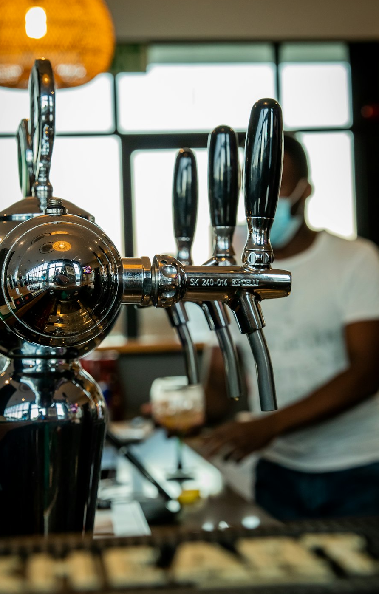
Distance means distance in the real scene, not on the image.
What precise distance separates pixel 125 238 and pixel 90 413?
189 inches

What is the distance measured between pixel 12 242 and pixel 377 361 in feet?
5.31

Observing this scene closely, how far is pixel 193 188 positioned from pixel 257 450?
1.22m

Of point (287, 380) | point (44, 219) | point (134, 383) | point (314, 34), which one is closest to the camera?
point (44, 219)

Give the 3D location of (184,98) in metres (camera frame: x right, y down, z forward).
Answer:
(-0.04, -1.48, 5.39)

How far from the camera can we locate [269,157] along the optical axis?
500 millimetres

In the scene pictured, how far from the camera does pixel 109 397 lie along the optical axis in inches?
83.0

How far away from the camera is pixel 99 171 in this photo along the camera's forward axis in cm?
529

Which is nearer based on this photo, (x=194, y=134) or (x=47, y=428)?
(x=47, y=428)

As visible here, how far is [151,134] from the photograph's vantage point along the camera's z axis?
5314mm

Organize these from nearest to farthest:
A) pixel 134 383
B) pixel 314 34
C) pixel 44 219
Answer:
1. pixel 44 219
2. pixel 134 383
3. pixel 314 34

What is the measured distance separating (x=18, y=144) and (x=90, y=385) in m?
0.27

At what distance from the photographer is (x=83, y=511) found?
60cm

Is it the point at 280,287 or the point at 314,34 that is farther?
the point at 314,34

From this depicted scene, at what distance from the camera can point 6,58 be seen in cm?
249

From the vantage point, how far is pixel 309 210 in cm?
546

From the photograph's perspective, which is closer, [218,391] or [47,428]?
[47,428]

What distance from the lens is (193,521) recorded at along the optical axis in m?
1.24

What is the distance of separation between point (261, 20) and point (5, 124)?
6.47ft

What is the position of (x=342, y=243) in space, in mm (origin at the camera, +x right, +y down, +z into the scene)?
(426, -149, 2031)

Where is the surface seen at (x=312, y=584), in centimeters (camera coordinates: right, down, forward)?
(7, 16, 42)

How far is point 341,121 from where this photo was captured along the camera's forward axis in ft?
18.0

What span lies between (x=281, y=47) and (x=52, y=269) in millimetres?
5284
